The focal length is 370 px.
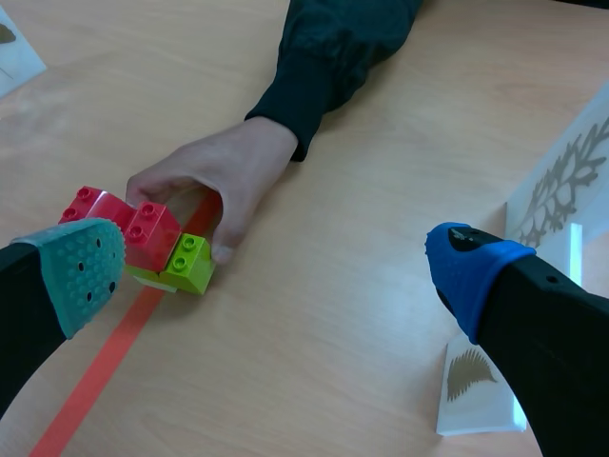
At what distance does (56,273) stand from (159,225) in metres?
0.166

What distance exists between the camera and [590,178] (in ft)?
0.695

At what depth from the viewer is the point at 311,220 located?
345mm

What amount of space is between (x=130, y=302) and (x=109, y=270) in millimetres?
239

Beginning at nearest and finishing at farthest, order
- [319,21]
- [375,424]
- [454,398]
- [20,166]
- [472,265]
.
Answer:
[472,265]
[454,398]
[375,424]
[319,21]
[20,166]

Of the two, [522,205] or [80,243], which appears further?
[522,205]

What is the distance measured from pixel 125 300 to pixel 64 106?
275 millimetres

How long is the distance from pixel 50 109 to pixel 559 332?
0.535 metres

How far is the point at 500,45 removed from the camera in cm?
44.9

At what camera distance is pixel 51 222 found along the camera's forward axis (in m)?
0.358

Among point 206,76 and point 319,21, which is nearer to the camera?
point 319,21

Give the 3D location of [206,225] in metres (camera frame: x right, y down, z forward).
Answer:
(-0.097, -0.001, 0.351)

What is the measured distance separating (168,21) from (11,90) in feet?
0.712

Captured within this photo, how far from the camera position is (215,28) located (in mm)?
501

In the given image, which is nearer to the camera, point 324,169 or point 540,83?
point 324,169

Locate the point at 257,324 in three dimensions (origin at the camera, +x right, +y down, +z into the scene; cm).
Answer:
(-4.3, 7.9, 30.1)

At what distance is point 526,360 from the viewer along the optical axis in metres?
0.077

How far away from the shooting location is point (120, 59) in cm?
47.7

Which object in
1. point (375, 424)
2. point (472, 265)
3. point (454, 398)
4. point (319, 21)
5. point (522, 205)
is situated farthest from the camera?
point (319, 21)

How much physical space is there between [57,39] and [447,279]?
0.620 m

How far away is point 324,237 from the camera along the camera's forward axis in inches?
13.24

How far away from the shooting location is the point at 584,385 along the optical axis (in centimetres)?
6.2

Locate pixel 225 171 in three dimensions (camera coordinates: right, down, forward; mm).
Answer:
(-66, -43, 291)
